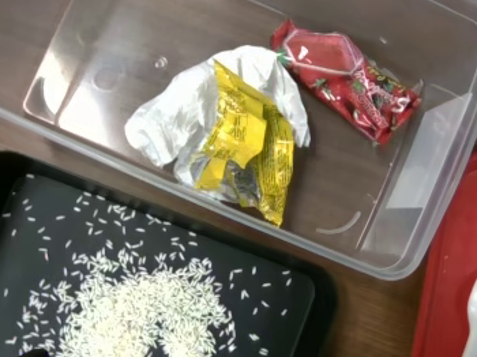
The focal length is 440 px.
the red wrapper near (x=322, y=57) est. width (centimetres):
4.6
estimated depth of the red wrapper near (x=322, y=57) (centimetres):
33.1
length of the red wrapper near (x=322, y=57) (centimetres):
12.1
